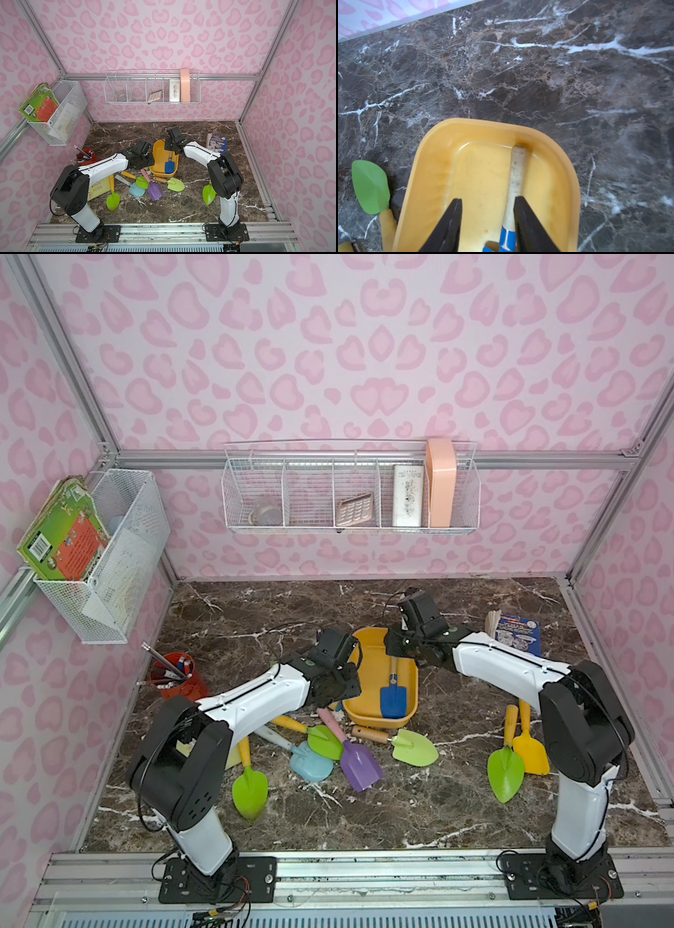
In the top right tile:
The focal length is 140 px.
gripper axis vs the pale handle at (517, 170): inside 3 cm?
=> no
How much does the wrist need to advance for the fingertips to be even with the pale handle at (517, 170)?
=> 6.3 cm
